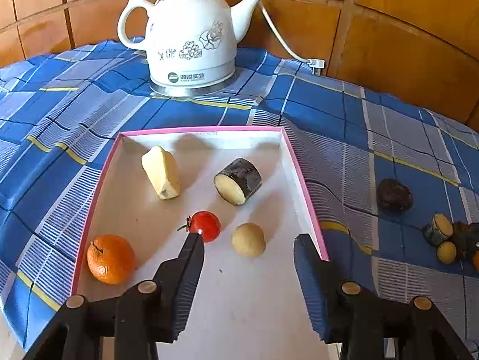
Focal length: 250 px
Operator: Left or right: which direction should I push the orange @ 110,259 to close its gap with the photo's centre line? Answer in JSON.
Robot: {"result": "right"}
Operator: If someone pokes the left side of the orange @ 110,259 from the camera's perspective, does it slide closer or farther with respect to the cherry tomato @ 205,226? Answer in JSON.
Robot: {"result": "closer"}
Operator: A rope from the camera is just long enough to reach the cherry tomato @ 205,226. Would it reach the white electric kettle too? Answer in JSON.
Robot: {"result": "no"}
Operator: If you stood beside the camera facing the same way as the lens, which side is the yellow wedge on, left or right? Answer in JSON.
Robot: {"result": "left"}
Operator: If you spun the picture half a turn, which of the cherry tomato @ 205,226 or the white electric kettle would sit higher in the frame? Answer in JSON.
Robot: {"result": "the cherry tomato"}
